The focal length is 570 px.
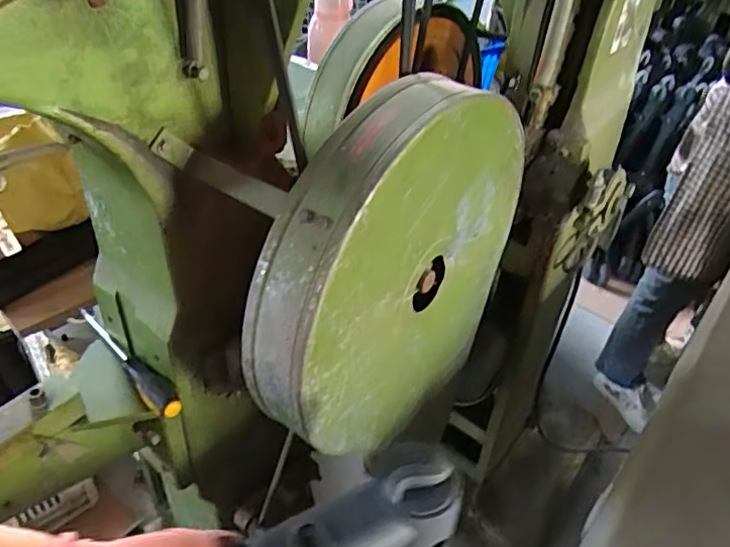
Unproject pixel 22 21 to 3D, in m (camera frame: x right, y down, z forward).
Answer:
(-0.237, -0.174, 0.380)

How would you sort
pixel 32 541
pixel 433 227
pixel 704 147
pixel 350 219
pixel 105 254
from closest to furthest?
pixel 32 541 → pixel 350 219 → pixel 433 227 → pixel 105 254 → pixel 704 147

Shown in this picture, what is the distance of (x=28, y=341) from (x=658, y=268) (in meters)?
1.492

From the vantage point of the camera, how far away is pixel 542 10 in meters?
0.820

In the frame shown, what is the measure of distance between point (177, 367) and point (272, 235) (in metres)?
0.276

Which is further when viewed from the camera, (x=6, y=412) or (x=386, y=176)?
(x=6, y=412)

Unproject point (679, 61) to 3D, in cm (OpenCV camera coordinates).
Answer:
(130.9, -88.8, 236.1)

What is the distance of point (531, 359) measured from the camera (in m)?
1.194

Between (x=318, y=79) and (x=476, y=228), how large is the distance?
32.1cm

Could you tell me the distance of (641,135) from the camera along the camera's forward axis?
2.200 meters

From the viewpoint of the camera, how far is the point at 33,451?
62.1 centimetres

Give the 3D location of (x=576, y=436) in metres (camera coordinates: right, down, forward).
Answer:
(0.582, 0.449, 1.596)

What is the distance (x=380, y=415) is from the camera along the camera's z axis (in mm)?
662

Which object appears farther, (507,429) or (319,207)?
(507,429)

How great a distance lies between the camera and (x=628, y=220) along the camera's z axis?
2.169m

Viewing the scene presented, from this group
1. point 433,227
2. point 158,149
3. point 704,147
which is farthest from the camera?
point 704,147

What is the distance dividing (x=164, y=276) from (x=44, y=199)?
480 mm

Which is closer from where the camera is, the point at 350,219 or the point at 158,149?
the point at 350,219

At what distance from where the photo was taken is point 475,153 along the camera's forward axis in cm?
54.7

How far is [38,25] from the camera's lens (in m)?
0.389

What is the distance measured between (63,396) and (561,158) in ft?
2.374

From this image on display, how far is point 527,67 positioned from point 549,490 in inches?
41.61

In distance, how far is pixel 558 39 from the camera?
31.04 inches
